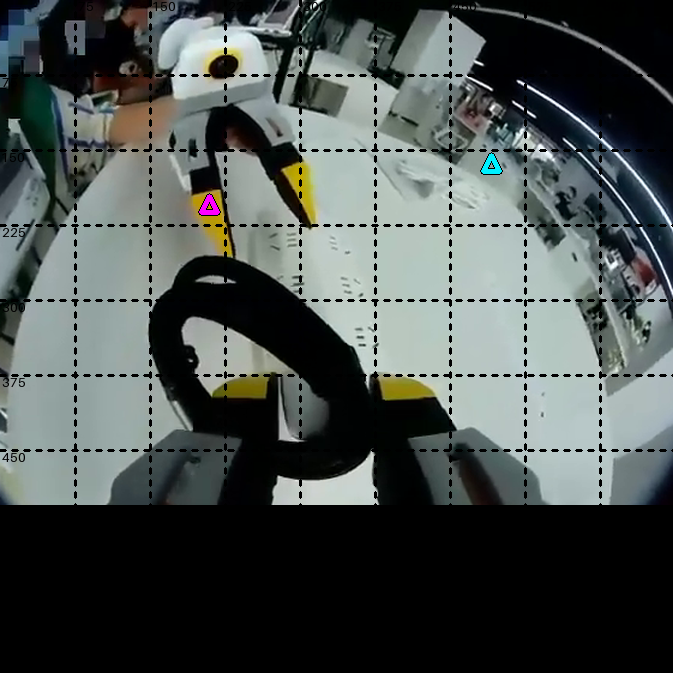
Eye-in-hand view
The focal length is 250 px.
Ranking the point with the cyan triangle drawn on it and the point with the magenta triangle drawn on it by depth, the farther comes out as the point with the cyan triangle drawn on it.
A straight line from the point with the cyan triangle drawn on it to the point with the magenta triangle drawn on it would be 283 cm long.
